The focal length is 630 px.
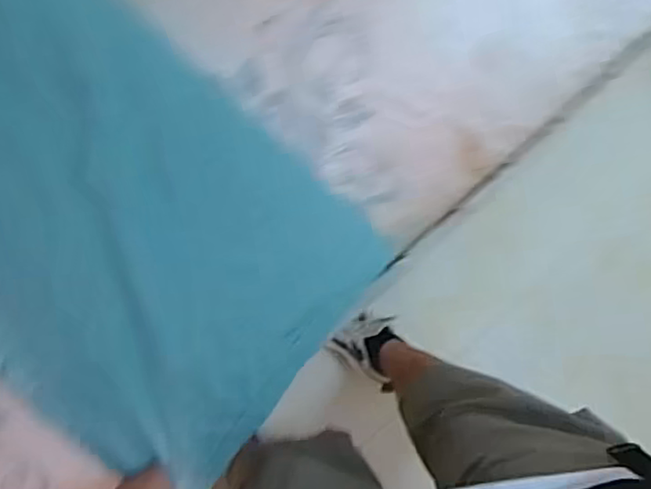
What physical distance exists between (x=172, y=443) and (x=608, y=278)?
4.120 ft

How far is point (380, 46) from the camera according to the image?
90.6 cm

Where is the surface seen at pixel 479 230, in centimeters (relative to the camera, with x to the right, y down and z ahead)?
(34.7, -3.1, 151.9)

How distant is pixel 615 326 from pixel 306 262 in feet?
3.654

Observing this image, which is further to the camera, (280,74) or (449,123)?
(449,123)

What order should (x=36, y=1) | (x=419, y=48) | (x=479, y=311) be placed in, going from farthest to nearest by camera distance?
(x=479, y=311), (x=419, y=48), (x=36, y=1)

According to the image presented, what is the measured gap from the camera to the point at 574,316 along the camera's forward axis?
1622mm

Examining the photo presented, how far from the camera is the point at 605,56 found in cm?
96.9

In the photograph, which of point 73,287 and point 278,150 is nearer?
point 73,287

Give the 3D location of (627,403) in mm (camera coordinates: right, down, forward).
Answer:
(730, 394, 1653)

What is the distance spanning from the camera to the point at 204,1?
30.52 inches

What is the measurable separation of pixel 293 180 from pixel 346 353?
55.6 cm

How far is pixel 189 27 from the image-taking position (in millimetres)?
757

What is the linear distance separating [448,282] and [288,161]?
778 millimetres

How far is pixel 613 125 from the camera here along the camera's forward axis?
1564 mm

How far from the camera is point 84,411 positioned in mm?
723

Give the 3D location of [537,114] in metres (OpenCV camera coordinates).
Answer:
(0.295, -0.184, 0.962)

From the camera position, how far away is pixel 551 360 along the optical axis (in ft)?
5.304

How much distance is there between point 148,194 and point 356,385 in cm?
90.4

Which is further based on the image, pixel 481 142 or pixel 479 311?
pixel 479 311

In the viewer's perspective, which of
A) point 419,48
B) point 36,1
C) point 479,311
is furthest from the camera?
point 479,311

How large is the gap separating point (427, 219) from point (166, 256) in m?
0.384

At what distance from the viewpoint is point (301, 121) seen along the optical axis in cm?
84.6
